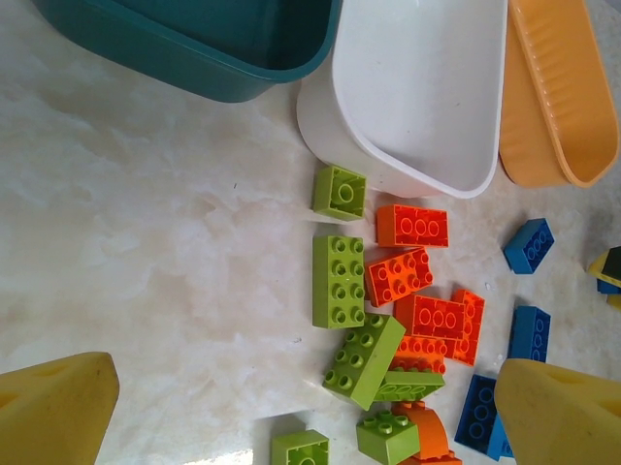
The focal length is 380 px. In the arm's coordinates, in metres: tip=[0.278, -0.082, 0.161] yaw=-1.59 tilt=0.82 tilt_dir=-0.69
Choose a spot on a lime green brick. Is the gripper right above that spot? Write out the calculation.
Lime green brick: pixel (305, 448)
Spot straight below the gripper: (161, 329)
Offset right in the image ≈ 0.087 m
Offset up in the image ≈ -0.074 m
Image right, in the arm's axes = (cos(yaw), sin(yaw)) = (cos(-1.59), sin(-1.59)) = (-0.019, -1.000)
Image up, in the arm's axes = (-sin(yaw), cos(yaw)) = (1.000, -0.019)
Move = offset right × image right + offset up × image up = 0.087 × (-0.019, -1.000) + (-0.074) × (1.000, -0.019) = (-0.076, -0.086) m
Goal = tip + move = (0.278, -0.082) + (-0.076, -0.086) = (0.202, -0.168) m
Length of the move = √((-0.076)² + (-0.086)²) = 0.115 m
Lined up (within 0.02 m)? 0.115 ≥ 0.02, so no
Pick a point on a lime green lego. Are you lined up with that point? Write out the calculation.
Lime green lego: pixel (363, 358)
Spot straight below the gripper: (161, 329)
Offset right in the image ≈ 0.126 m
Offset up in the image ≈ -0.022 m
Image right, in the arm's axes = (cos(yaw), sin(yaw)) = (cos(-1.59), sin(-1.59)) = (-0.019, -1.000)
Image up, in the arm's axes = (-sin(yaw), cos(yaw)) = (1.000, -0.019)
Move = offset right × image right + offset up × image up = 0.126 × (-0.019, -1.000) + (-0.022) × (1.000, -0.019) = (-0.024, -0.126) m
Goal = tip + move = (0.278, -0.082) + (-0.024, -0.126) = (0.254, -0.208) m
Length of the move = √((-0.024)² + (-0.126)²) = 0.128 m
Lined up (within 0.02 m)? 0.128 ≥ 0.02, so no
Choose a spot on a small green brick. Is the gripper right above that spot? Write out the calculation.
Small green brick: pixel (389, 440)
Spot straight below the gripper: (161, 329)
Offset right in the image ≈ 0.147 m
Offset up in the image ≈ -0.077 m
Image right, in the arm's axes = (cos(yaw), sin(yaw)) = (cos(-1.59), sin(-1.59)) = (-0.019, -1.000)
Image up, in the arm's axes = (-sin(yaw), cos(yaw)) = (1.000, -0.019)
Move = offset right × image right + offset up × image up = 0.147 × (-0.019, -1.000) + (-0.077) × (1.000, -0.019) = (-0.080, -0.146) m
Goal = tip + move = (0.278, -0.082) + (-0.080, -0.146) = (0.198, -0.228) m
Length of the move = √((-0.080)² + (-0.146)²) = 0.166 m
Lined up (within 0.02 m)? 0.166 ≥ 0.02, so no
